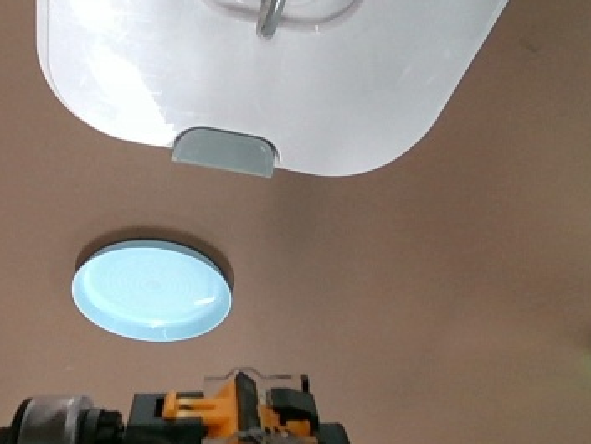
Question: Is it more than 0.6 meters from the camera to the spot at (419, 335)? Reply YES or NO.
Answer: YES

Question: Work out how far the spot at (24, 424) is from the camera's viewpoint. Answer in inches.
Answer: 5.2 inches

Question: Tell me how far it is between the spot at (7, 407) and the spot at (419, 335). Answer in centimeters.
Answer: 65.1 centimeters

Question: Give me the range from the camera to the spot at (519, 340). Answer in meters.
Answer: 0.876 meters

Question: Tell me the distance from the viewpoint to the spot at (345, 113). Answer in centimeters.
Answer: 38.5 centimeters

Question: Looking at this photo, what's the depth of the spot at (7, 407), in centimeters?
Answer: 99.3 centimeters

